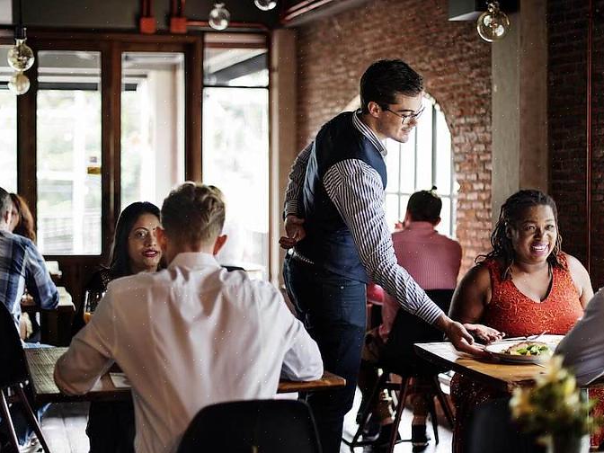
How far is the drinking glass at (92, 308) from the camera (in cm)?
372.1
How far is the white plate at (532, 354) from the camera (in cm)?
352.3
